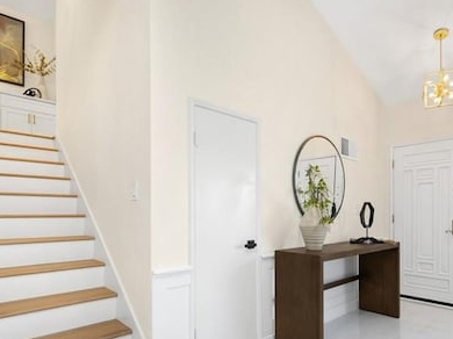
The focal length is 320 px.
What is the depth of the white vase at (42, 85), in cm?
510.2
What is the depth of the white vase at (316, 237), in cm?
278.5
